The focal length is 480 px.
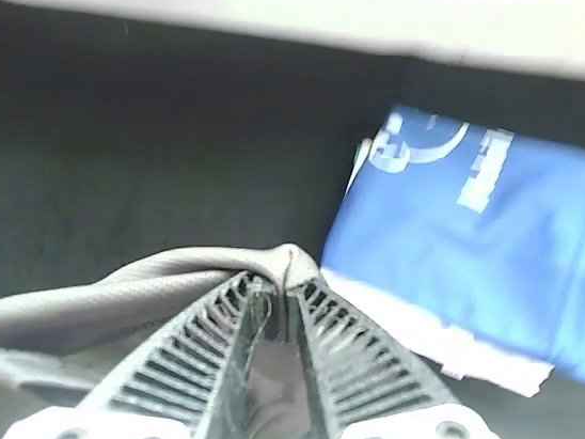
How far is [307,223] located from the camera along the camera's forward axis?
419 millimetres

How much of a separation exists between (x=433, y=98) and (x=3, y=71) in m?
0.417

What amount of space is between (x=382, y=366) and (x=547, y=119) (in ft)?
1.512

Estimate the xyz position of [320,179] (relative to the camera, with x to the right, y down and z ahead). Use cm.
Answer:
(2.6, -3.6, 43.7)

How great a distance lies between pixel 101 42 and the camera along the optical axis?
19.02 inches

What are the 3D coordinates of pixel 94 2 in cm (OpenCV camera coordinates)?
(-20.9, -22.9, 50.8)

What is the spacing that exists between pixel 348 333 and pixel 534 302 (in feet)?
0.925

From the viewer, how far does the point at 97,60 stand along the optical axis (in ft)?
1.557

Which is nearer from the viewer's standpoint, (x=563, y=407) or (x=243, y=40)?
(x=563, y=407)

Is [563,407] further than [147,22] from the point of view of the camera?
No

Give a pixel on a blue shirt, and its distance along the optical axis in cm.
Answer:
[481, 231], 36.0 cm

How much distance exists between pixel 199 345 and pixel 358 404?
34 millimetres

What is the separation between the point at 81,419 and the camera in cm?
7.8

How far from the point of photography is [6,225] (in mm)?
404

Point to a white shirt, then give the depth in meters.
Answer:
[428, 329], 0.338 meters

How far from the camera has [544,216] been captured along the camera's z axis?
0.356m

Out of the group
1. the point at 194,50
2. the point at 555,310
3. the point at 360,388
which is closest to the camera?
the point at 360,388

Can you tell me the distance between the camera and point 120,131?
443 mm

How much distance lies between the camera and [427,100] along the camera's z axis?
474 millimetres
